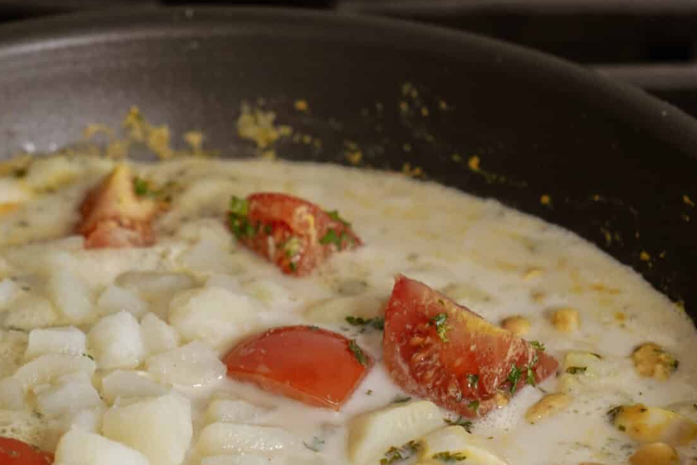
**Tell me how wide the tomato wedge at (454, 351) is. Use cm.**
2.6

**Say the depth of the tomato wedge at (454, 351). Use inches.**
24.5

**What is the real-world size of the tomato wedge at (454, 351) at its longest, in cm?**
4.4

